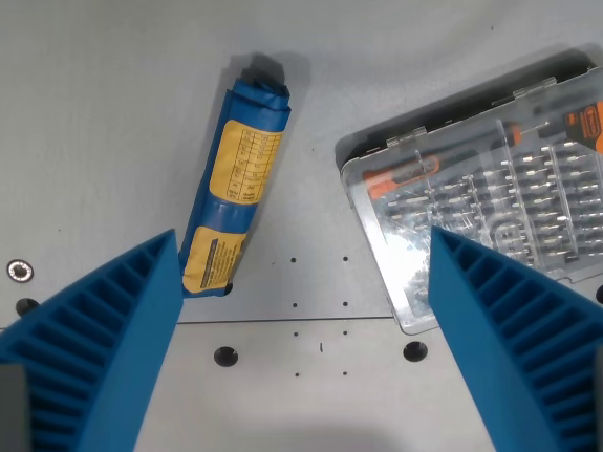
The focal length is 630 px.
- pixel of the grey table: 95,104
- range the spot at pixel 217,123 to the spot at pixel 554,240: 22.8 centimetres
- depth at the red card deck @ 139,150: not visible
